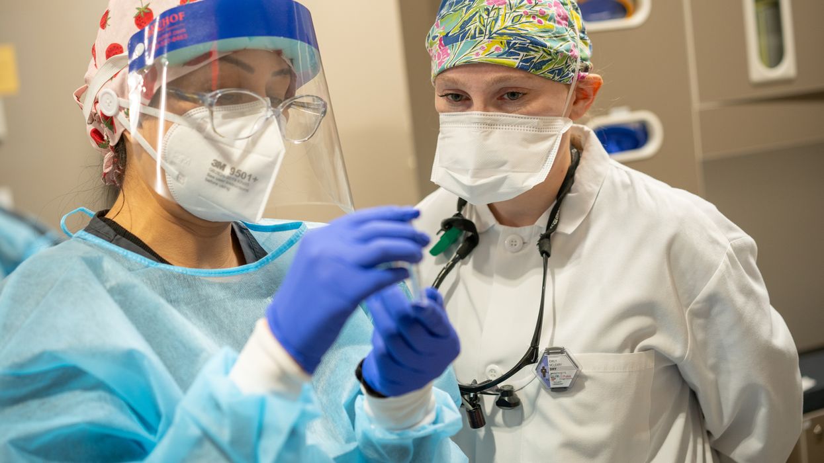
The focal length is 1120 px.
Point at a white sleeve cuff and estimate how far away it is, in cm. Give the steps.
Pixel: (267, 366)
Endpoints: (245, 345), (299, 395)
Size in the image = √((299 − 245)² + (395 − 345)²) = 74 px
Physical size ≈ 7.0 cm
Distance from the camera = focal length × physical size ÷ size in the image = 1120 × 7.0 ÷ 74 = 105.9 cm
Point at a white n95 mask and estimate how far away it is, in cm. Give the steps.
Pixel: (221, 163)
Endpoints: (135, 137), (278, 168)
Size in the image = √((278 − 135)² + (168 − 137)²) = 146 px
Physical size ≈ 15.6 cm
Distance from the camera = focal length × physical size ÷ size in the image = 1120 × 15.6 ÷ 146 = 119.7 cm
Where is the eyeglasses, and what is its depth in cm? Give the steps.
Pixel: (258, 110)
Endpoints: (167, 90), (322, 120)
Size in the image = √((322 − 167)² + (120 − 90)²) = 158 px
Physical size ≈ 17.0 cm
Distance from the camera = focal length × physical size ÷ size in the image = 1120 × 17.0 ÷ 158 = 120.5 cm
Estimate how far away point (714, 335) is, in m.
1.47
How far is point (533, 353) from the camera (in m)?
1.44
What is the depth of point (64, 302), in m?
1.11
